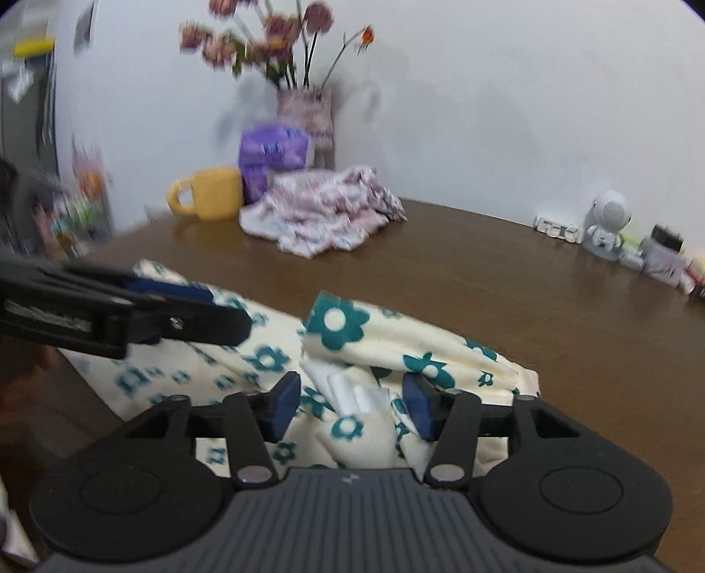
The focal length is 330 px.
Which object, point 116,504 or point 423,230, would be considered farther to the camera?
point 423,230

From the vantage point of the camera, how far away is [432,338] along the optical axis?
0.151 metres

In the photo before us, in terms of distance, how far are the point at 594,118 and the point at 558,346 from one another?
53.1cm

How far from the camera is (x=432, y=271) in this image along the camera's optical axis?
39.2 cm

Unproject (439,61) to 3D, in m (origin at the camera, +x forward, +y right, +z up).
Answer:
(0.545, 0.184, 0.501)

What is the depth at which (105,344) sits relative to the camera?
99 mm

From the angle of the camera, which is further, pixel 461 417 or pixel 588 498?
pixel 461 417

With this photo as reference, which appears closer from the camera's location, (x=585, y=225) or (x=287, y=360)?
(x=287, y=360)

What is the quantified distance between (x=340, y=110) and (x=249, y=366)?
0.682 m

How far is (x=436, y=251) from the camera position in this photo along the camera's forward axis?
0.449 m

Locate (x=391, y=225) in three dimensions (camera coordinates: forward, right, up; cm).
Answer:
(53.4, 6.4, 12.1)

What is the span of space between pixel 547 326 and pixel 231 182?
52.9 centimetres

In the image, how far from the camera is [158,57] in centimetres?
83.1

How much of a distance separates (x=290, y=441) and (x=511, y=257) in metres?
0.417

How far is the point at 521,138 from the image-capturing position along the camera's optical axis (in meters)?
0.552

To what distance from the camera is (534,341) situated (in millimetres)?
279

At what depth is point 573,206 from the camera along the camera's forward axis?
1.832ft

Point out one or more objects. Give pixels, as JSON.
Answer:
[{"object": "flowered cloth", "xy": [352, 334]}]
